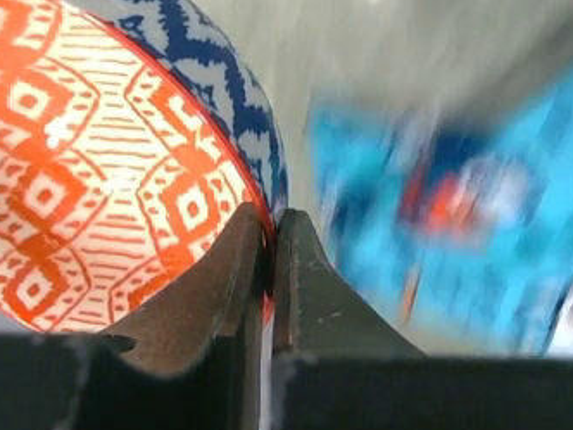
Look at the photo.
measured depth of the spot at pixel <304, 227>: 12.9 cm
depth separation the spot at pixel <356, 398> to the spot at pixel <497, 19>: 32.5 cm
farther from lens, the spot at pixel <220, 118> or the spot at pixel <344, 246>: The spot at pixel <344, 246>
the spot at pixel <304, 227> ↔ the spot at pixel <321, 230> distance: 30.0 cm
